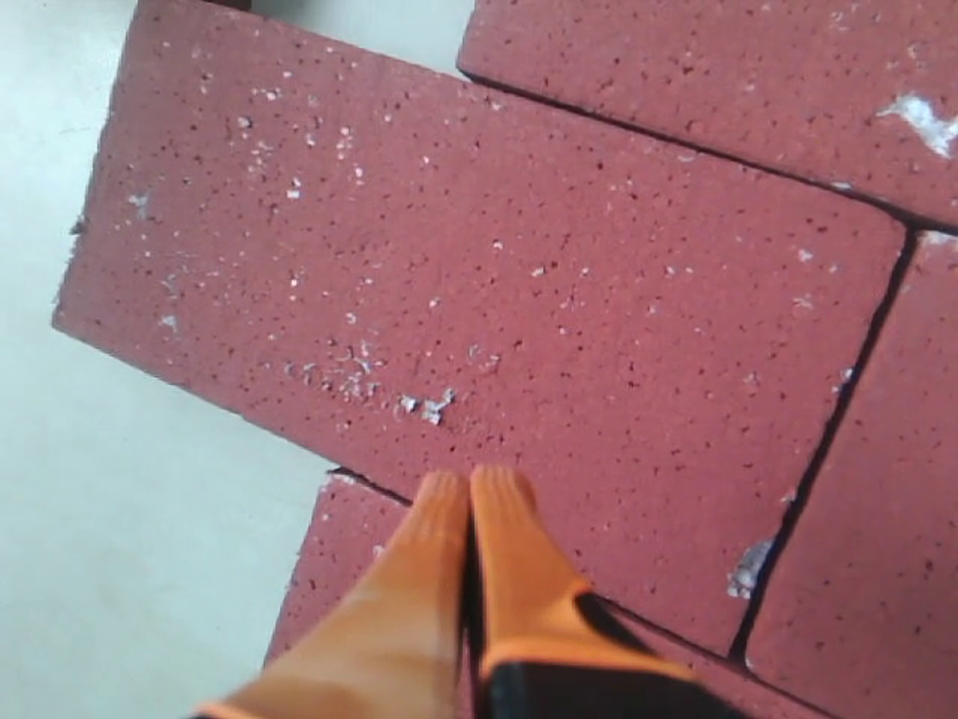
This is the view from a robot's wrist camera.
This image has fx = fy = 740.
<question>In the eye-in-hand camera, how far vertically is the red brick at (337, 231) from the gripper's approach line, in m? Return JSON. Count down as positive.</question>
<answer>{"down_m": -0.022}</answer>
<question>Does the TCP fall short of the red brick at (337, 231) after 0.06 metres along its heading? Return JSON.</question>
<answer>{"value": true}</answer>
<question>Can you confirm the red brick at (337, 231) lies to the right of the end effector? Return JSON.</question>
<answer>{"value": false}</answer>
